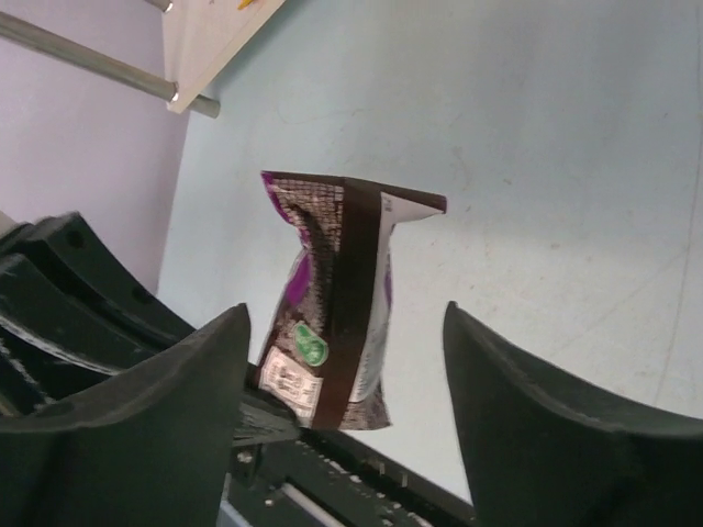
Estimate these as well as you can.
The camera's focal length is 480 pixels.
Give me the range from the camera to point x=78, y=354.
Approximately 6.3 inches
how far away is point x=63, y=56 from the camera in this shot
Approximately 21.0 inches
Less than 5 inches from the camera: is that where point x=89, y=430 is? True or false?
True
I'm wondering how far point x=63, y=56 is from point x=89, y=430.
Approximately 24.3 inches
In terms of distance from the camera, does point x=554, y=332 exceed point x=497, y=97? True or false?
False
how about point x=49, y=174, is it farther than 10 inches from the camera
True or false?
True
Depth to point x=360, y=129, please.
Approximately 18.7 inches
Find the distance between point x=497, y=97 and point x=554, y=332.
Approximately 7.4 inches
